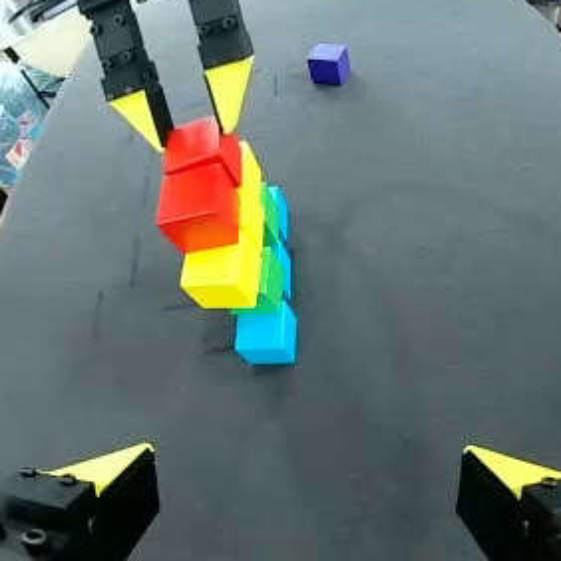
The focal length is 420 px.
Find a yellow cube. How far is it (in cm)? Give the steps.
Position in the image: (221, 275)
Edge pixels: (184, 267), (259, 267)
Span in pixels = 259 - 184 = 75 px
Actual span ≈ 3.8 cm
Distance = focal length · actual span / span in pixels = 420 · 3.8 / 75 = 21.3 cm
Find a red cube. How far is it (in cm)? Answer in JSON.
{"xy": [195, 219], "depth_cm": 17.9}
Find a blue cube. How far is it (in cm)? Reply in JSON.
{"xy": [267, 335], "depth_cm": 24.0}
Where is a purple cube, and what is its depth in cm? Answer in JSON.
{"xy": [329, 60], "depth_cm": 34.2}
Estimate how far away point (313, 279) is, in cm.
28.5
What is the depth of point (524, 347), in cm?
23.6
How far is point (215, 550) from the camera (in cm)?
22.1
